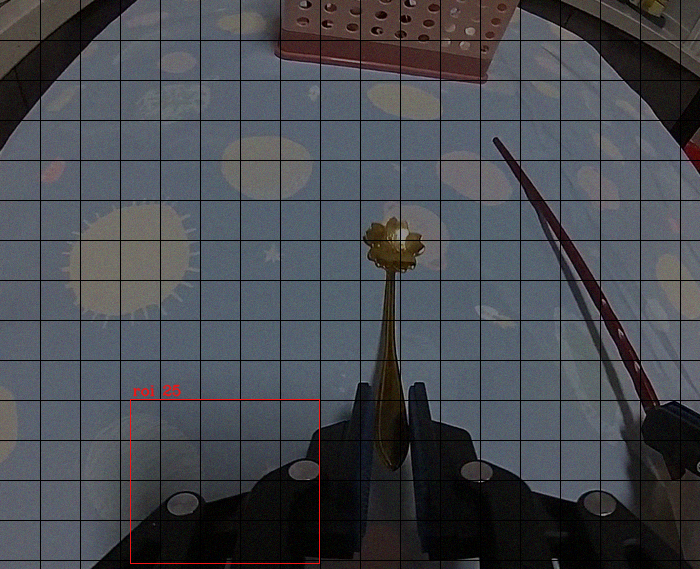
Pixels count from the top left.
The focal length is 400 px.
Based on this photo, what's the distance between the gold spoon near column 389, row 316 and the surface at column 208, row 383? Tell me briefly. 79 mm
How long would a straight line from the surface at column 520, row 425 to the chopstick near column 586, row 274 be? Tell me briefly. About 99 mm.
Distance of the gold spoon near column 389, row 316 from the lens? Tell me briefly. Roughly 168 mm from the viewpoint.
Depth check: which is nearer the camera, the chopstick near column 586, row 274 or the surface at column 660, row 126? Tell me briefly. The chopstick near column 586, row 274, by the look of it.
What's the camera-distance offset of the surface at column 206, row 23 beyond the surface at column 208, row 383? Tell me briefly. By about 155 mm.
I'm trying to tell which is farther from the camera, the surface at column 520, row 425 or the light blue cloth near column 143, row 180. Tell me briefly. The farther one is the light blue cloth near column 143, row 180.
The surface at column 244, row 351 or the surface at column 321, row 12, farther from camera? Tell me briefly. My answer is the surface at column 321, row 12.
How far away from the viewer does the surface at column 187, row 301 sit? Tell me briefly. 158 mm from the camera.
